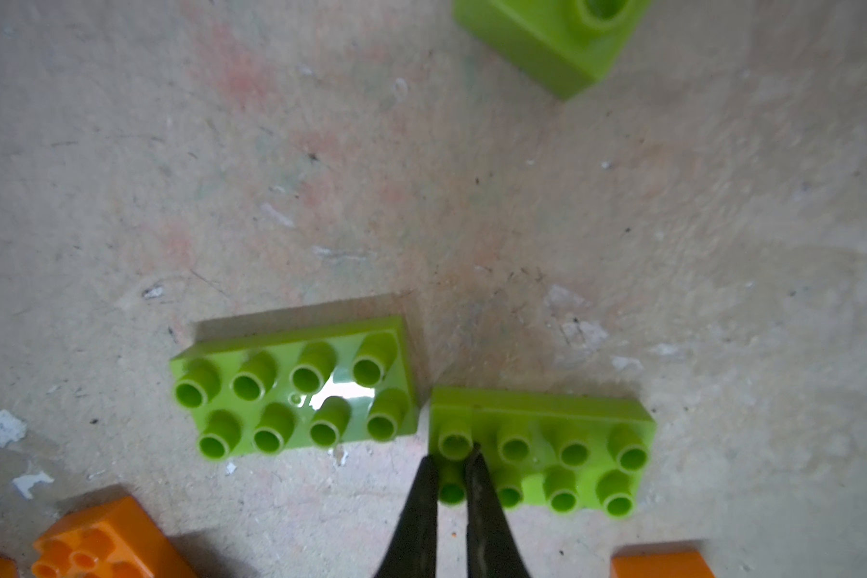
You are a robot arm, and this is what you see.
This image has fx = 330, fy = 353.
### which way to nudge the arm for the green square brick near (561, 39), left or right
Tell me briefly.
Going by the photo, right.

### which way to nudge the arm for the lime green lego brick near (564, 448), left or right
Tell me briefly.
Going by the photo, right.

### which way to nudge the arm for the orange brick near (105, 540), left or right
Tell me briefly.
Going by the photo, left.

### By how much should the gripper move forward to bring its tips level with the green square brick near (561, 39)? [m] Tell me briefly.
Approx. 0.005 metres.

### To line the tool tip up with the lime green lego brick near (564, 448), do you move up or down in the image? Tell me briefly.
Up from the camera's view.

